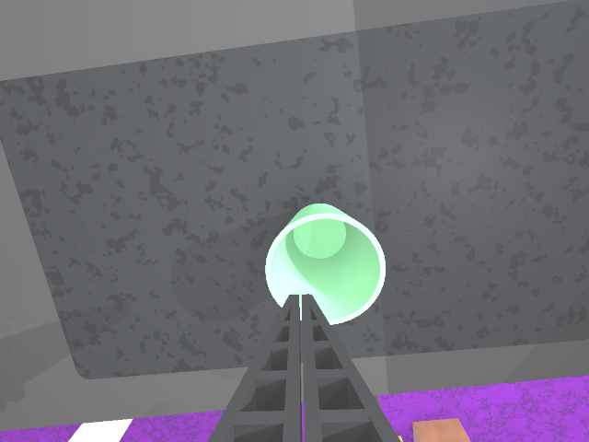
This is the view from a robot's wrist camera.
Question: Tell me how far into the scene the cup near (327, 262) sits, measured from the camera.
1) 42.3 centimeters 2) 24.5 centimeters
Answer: 2) 24.5 centimeters

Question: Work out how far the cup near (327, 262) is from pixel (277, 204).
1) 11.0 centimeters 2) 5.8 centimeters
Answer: 2) 5.8 centimeters

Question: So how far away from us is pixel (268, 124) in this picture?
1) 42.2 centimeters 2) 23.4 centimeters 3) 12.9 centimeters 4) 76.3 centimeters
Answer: 2) 23.4 centimeters

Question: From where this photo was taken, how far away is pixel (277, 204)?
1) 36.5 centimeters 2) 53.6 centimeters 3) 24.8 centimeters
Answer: 3) 24.8 centimeters

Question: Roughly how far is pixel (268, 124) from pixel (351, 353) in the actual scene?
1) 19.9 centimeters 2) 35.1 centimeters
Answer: 1) 19.9 centimeters

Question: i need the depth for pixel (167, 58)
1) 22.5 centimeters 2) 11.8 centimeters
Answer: 1) 22.5 centimeters

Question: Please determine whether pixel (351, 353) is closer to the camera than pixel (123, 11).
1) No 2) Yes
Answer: 1) No

